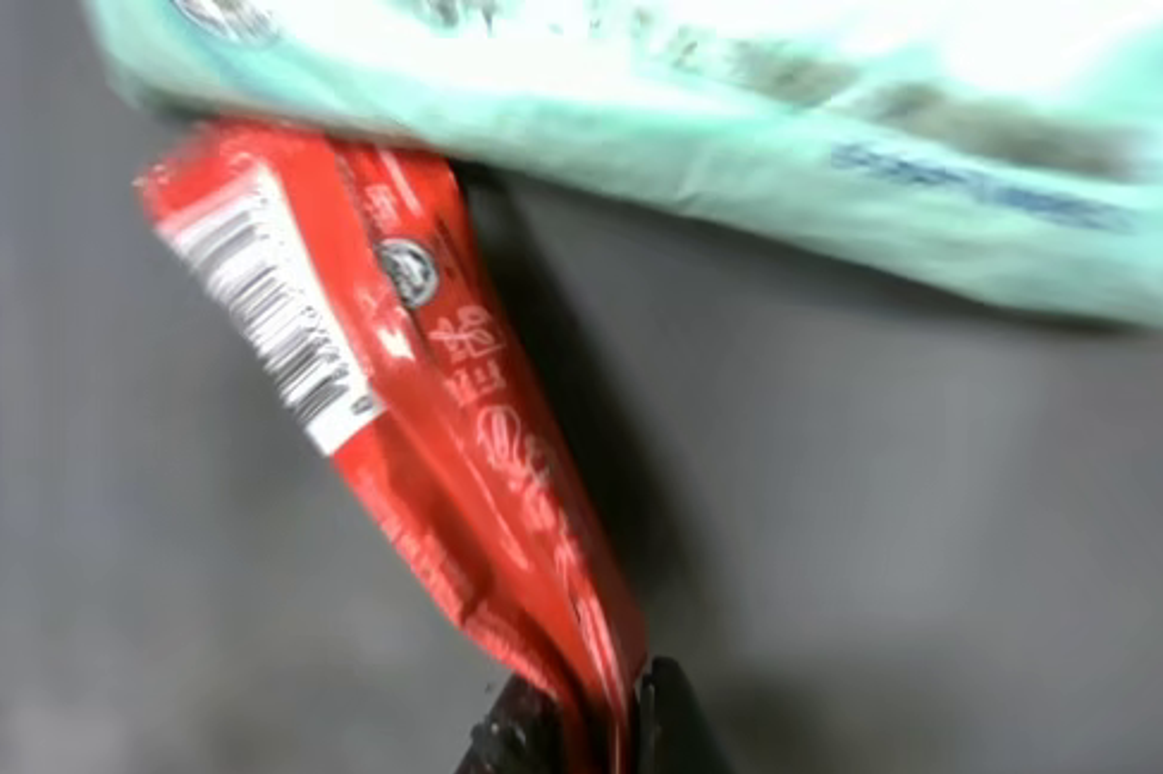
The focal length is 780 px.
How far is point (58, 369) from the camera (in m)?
0.110
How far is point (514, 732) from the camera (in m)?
0.076
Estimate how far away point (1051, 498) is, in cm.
9.5
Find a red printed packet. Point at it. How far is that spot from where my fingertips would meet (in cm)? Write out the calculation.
Where the fingertips would meet: at (599, 706), depth ≈ 9.5 cm
Red printed packet: at (311, 223), depth ≈ 7.8 cm
Forward = object depth − fingertip depth = 7.8 − 9.5 = -1.7 cm
Right of the fingertips ≈ -2.9 cm
Down from the fingertips ≈ -5.5 cm
Distance = √(forward² + right² + down²) = √((-1.7)² + (-2.9)² + (-5.5)²) = 6.4 cm
